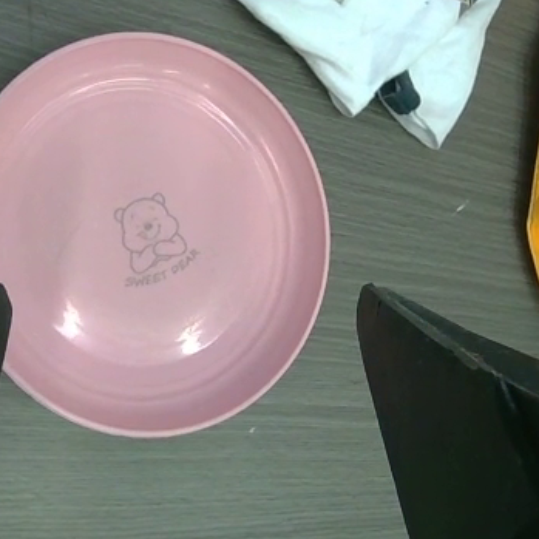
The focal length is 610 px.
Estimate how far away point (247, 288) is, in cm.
33.8
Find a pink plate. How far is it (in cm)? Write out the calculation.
Location: (139, 193)
Opposite edges: (48, 55), (237, 410)
Size in pixels = sqrt((237 - 48)^2 + (410 - 55)^2) = 402 px
Physical size ≈ 19.5 cm
Distance from the camera = focal length * physical size / size in pixels = 610 * 19.5 / 402 = 29.6 cm
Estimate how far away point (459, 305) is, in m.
0.42
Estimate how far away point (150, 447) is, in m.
0.31
